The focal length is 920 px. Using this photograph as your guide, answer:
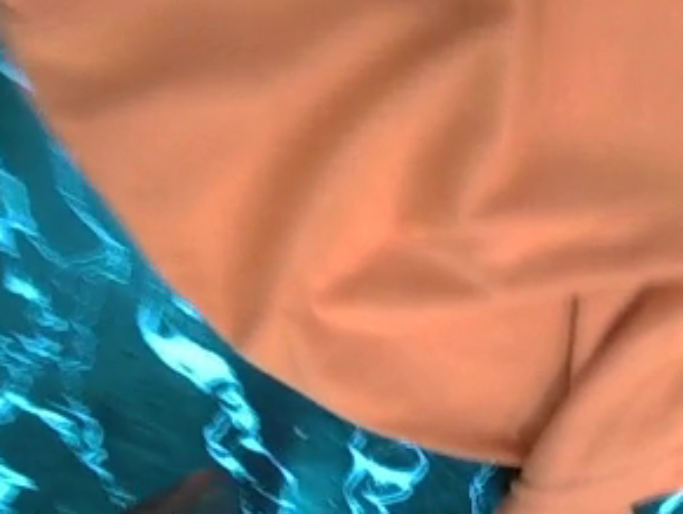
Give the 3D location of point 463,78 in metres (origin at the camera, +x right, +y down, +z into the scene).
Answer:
(0.033, -0.047, 0.250)

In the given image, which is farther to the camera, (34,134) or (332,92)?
(34,134)

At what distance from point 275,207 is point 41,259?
0.264 feet

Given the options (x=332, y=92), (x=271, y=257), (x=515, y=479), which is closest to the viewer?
(x=332, y=92)

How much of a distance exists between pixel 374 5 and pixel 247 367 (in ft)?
0.41

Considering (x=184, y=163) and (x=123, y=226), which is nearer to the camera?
(x=184, y=163)

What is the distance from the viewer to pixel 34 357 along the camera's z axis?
1.024ft

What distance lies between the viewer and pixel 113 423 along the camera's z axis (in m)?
0.32

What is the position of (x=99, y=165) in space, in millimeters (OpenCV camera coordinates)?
(-63, -23, 261)

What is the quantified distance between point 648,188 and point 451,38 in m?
0.07

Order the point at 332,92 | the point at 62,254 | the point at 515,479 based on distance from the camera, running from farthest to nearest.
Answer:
1. the point at 515,479
2. the point at 62,254
3. the point at 332,92

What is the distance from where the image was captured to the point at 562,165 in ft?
0.85

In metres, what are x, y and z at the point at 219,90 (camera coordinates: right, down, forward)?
(-0.030, -0.042, 0.249)

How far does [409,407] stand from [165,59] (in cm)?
12.5

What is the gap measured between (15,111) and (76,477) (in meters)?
0.13

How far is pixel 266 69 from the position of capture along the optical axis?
24.7 cm

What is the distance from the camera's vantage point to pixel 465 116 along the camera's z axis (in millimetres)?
255

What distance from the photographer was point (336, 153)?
258 mm

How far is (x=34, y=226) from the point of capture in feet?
0.95

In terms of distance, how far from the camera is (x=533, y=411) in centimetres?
29.3

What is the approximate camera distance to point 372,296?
277mm

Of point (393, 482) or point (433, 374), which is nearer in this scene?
point (433, 374)
